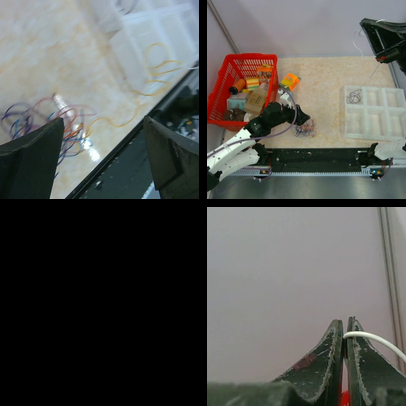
Question: which one closer to camera, the point at (263, 349) or the point at (286, 389)?
Answer: the point at (286, 389)

Question: which of the point at (224, 265) and the point at (356, 317) does the camera see from farther away
Answer: the point at (356, 317)

Question: Is the point at (209, 310) less than 0.35 meters from the camera?
Answer: no

Question: The point at (315, 319) and the point at (286, 389): distance? (in metres) Round it.
Answer: 0.91 meters

Question: Is the point at (315, 319) less than 0.66 meters away from where the picture was taken?
Answer: no

Question: How far off is the point at (236, 342) from whoever took this picture? (in metres) Round it.
Answer: 0.86 meters

